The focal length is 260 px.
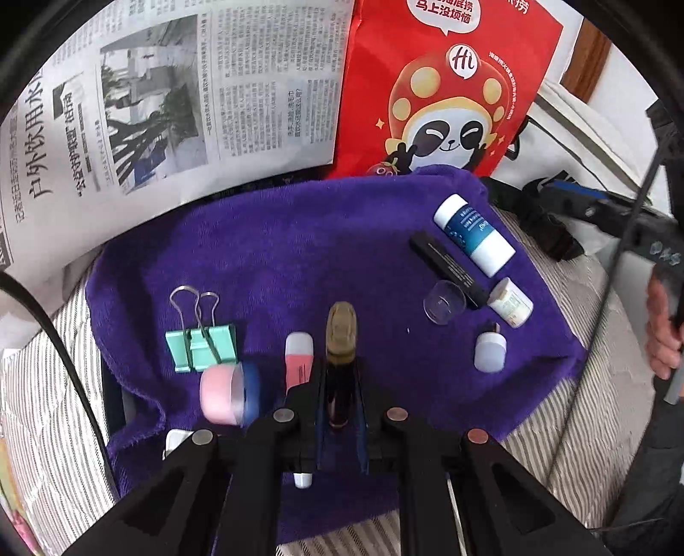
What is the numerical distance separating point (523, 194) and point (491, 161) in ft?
0.202

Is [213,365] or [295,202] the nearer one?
[213,365]

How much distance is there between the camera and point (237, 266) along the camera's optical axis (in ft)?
0.572

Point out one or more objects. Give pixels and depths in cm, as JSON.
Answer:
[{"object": "olive cap", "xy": [341, 334], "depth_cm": 10.7}, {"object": "green binder clip", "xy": [200, 347], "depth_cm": 13.1}, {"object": "purple towel", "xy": [299, 239], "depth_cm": 19.2}, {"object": "pink-and-blue jar", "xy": [228, 395], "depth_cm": 11.8}, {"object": "small white plug", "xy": [489, 350], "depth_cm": 15.2}, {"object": "pink marker", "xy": [297, 359], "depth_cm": 14.0}]

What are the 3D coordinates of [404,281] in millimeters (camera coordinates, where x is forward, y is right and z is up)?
(189, 49, 11)

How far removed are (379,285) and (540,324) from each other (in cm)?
14.9

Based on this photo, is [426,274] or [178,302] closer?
[178,302]

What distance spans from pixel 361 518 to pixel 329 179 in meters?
0.225

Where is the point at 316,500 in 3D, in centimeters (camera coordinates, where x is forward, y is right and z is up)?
(11.0, -1.1, -11.0)

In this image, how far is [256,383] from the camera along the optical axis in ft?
0.417

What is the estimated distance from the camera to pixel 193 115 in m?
0.108

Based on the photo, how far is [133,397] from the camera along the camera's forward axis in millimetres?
108

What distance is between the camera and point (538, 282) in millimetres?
178

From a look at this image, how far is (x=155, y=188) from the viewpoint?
0.121 m

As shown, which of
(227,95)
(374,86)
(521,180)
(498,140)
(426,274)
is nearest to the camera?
(227,95)

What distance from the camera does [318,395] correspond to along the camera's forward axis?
9.1cm

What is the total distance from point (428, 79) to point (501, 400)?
0.245 metres

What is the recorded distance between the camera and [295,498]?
0.109 metres
